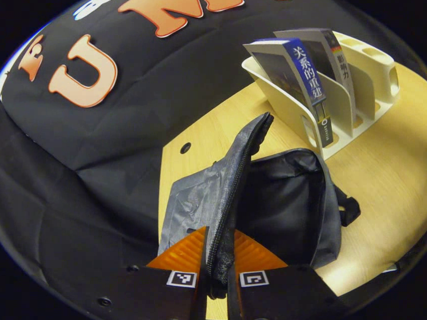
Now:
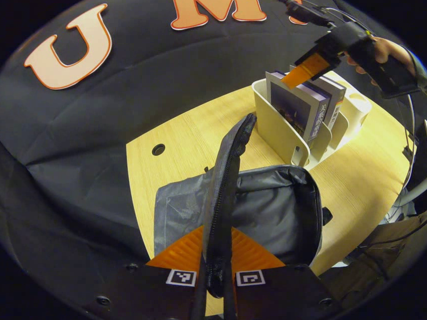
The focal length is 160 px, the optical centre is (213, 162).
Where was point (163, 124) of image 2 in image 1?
[192, 124]
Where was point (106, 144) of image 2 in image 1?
[146, 148]
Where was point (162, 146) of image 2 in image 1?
[189, 145]
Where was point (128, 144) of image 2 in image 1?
[164, 147]
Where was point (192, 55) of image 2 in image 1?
[194, 55]
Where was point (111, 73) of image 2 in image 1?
[128, 87]
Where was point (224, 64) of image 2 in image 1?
[230, 56]
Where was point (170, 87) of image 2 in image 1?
[186, 88]
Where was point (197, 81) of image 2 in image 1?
[210, 77]
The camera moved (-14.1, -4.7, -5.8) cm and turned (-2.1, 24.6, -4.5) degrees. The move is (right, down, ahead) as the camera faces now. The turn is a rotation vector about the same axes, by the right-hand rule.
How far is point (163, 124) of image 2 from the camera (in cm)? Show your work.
In image 1: (192, 124)
Lens distortion: too large to triangulate
Depth by eye ≈ 64.3 cm
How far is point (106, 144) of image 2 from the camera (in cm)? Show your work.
In image 1: (146, 148)
Lens distortion: too large to triangulate
Depth by eye ≈ 57.2 cm
